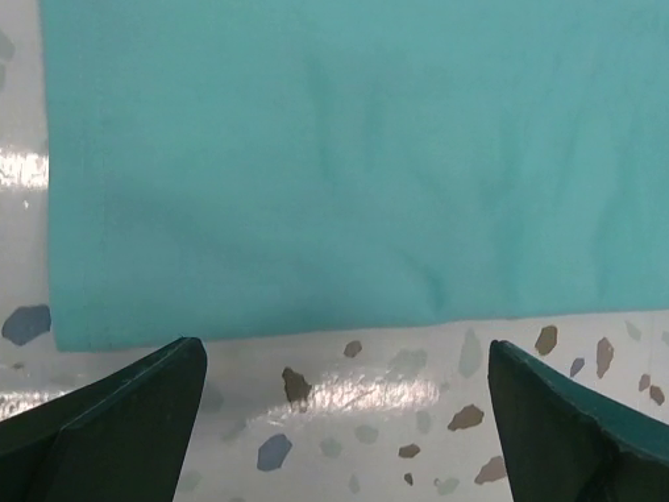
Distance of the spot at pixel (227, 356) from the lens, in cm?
20
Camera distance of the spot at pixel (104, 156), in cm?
19
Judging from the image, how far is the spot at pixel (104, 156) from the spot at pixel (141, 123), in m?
0.02
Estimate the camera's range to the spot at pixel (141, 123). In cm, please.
19
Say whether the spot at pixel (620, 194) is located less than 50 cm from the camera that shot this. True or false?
true
